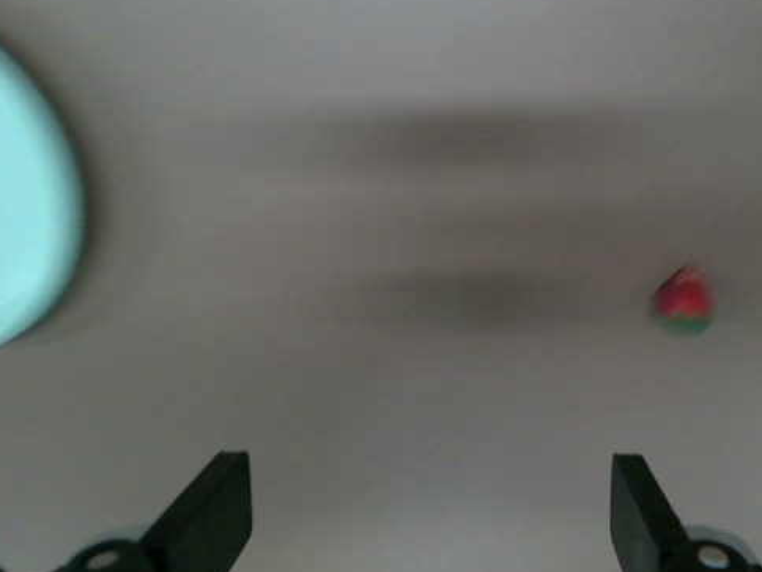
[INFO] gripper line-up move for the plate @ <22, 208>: 22.5 centimetres left and 6.2 centimetres up
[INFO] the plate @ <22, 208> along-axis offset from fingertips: 15.8 centimetres
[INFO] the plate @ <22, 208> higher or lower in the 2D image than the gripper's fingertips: higher
